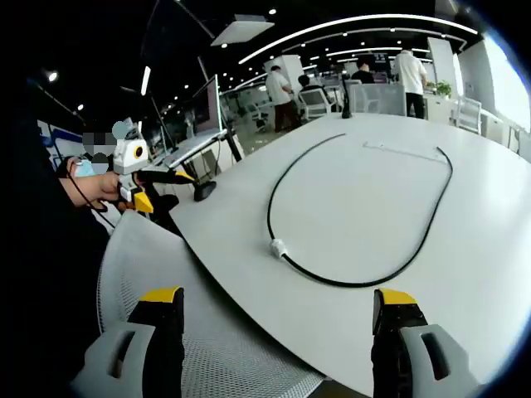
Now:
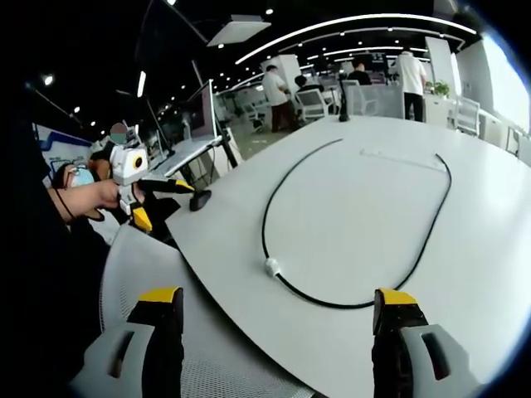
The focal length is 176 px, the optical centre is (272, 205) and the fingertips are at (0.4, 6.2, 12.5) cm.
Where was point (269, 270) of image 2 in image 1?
[275, 251]
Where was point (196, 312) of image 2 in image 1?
[198, 296]
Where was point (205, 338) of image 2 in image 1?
[207, 323]
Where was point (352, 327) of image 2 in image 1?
[359, 310]
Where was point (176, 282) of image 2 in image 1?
[178, 271]
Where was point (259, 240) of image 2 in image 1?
[264, 224]
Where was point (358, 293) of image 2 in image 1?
[364, 273]
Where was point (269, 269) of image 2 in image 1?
[275, 250]
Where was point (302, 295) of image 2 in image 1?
[308, 274]
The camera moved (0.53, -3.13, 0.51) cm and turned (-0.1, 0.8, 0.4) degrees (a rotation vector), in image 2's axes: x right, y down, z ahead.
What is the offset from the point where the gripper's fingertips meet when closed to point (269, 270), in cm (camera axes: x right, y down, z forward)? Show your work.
Same point in image 1: (275, 251)
Lens distortion: too large to triangulate
Depth by eye ≈ 27.3 cm
Right of the camera ≈ -0.5 cm
Down from the camera ≈ 10.6 cm
From the fingertips = (right, down, depth) - fingertips = (-0.5, 10.6, 27.3) - (0.4, 6.2, 12.5) = (-0.9, 4.4, 14.8) cm
Would closing now pinch that exact spot? no
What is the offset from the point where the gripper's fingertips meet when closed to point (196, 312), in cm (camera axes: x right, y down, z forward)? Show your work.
Same point in image 1: (198, 296)
Lens distortion: too large to triangulate
Depth by eye ≈ 24.1 cm
Right of the camera ≈ -13.0 cm
Down from the camera ≈ 18.2 cm
From the fingertips = (right, down, depth) - fingertips = (-13.0, 18.2, 24.1) - (0.4, 6.2, 12.5) = (-13.4, 12.0, 11.6) cm
Would closing now pinch that exact spot? no
